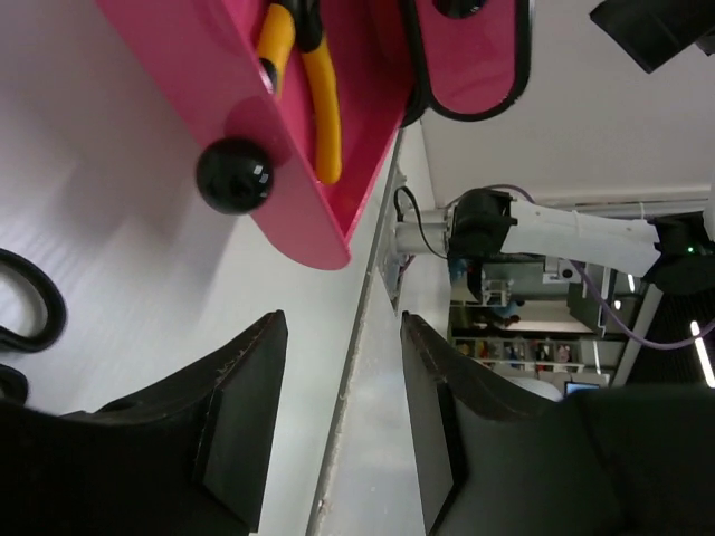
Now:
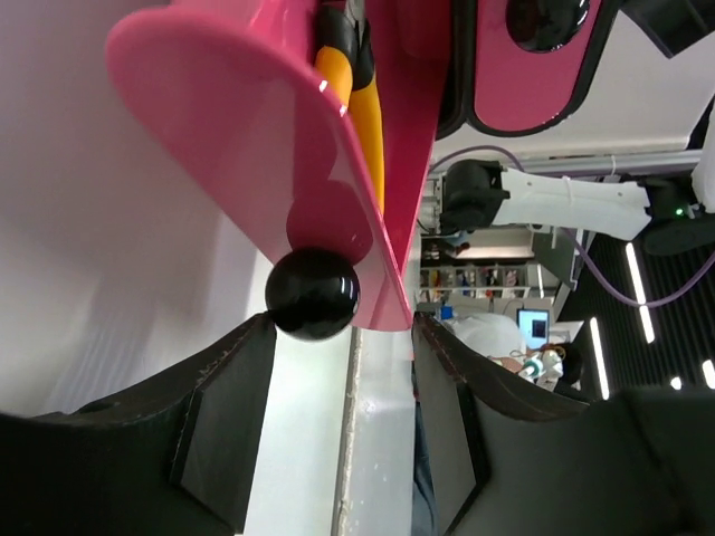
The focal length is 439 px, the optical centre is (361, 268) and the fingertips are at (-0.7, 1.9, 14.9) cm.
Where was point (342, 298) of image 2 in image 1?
[253, 178]
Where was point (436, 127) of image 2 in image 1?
[403, 113]
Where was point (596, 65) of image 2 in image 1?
[528, 36]
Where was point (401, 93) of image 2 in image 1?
[374, 84]
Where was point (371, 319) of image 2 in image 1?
[307, 249]
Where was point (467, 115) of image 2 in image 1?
[428, 100]
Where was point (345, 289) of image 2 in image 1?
[258, 173]
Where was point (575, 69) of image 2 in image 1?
[511, 44]
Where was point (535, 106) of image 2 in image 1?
[486, 86]
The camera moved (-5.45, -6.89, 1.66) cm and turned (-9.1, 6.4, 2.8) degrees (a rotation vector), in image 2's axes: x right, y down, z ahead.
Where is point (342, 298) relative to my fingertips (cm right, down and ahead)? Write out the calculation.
Same point in image 1: (253, 178)
Lens distortion: small
Without the rotation = (253, 178) rotated by (9.1, -6.4, -2.8) degrees = (186, 105)
Parallax in y = 105 - 298 = -193 px
Pixels from centre = 105 - 268 = -163 px
Depth = (focal length · move down - pixels from centre · move ahead) / parallax = (439 · (-6.89) - (-163) · 1.66) / (-193) = (-3024.71 - (-270.58)) / (-193) = -2754.13 / (-193) = 14.3 cm
Right of the camera = (x - centre x) · depth / focal length = (342 - 361) · 14.3 / 439 = -0.6 cm
Down from the camera = (y - centre y) · depth / focal length = (298 - 268) · 14.3 / 439 = 1.0 cm
From the fingertips = (right, down, depth) - fingertips = (-0.6, 1.0, 14.3) - (-0.7, 1.9, 14.9) = (0.1, -0.9, -0.6) cm
Would the fingertips close on that exact spot? maybe
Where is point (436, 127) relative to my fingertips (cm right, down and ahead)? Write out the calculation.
Same point in image 1: (403, 113)
Lens distortion: small
Without the rotation = (403, 113) rotated by (9.1, -6.4, -2.8) degrees = (345, 29)
Parallax in y = 29 - 127 = -98 px
Pixels from centre = 29 - 268 = -239 px
Depth = (focal length · move down - pixels from centre · move ahead) / parallax = (439 · (-6.89) - (-239) · 1.66) / (-98) = (-3024.71 - (-396.74)) / (-98) = -2627.97 / (-98) = 26.8 cm
Right of the camera = (x - centre x) · depth / focal length = (436 - 361) · 26.8 / 439 = 4.6 cm
Down from the camera = (y - centre y) · depth / focal length = (127 - 268) · 26.8 / 439 = -8.6 cm
From the fingertips = (right, down, depth) - fingertips = (4.6, -8.6, 26.8) - (-0.7, 1.9, 14.9) = (5.3, -10.5, 11.9) cm
Would the fingertips close on that exact spot? no
